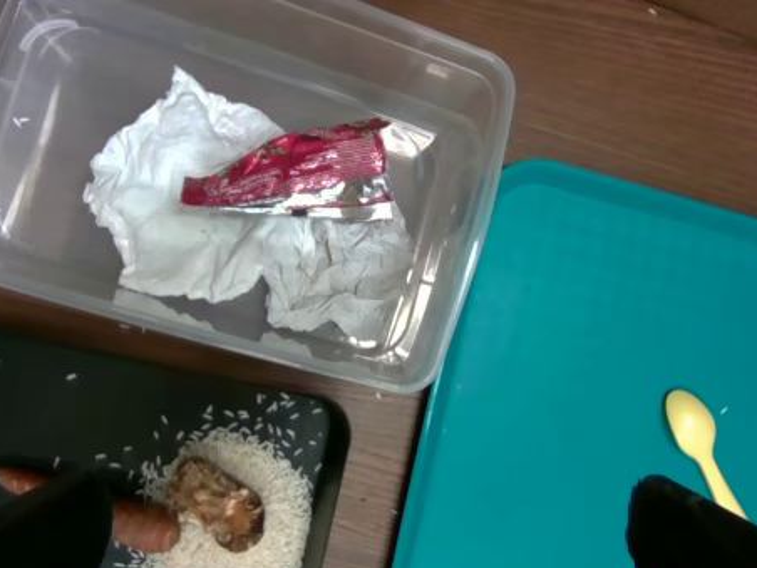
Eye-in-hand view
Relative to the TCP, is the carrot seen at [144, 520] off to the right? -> No.
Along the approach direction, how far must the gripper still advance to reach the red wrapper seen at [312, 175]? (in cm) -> To be level with the red wrapper seen at [312, 175], the gripper must still advance 25.5 cm.
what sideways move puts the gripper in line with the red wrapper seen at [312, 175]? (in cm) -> Measured left/right from the fingertips, the red wrapper seen at [312, 175] sits 3.5 cm to the left.
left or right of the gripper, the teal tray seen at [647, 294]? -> Aligning the TCP with the teal tray seen at [647, 294] requires a shift to the right.
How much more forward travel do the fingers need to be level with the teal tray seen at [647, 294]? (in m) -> Ignoring sideways offset, the teal tray seen at [647, 294] is ahead of the fingertips along the tool axis by 0.298 m.
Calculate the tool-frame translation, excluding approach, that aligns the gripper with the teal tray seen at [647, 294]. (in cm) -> The sideways and vertical offset from the gripper's axis to the teal tray seen at [647, 294] is 20.7 cm to the right and 10.0 cm down.
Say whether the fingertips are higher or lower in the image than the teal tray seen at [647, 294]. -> The fingertips are lower in the image.
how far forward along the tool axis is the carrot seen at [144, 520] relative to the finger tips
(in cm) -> Counting only the direction the gripper points, the carrot seen at [144, 520] is ahead of the jaw tips by 17.5 cm.
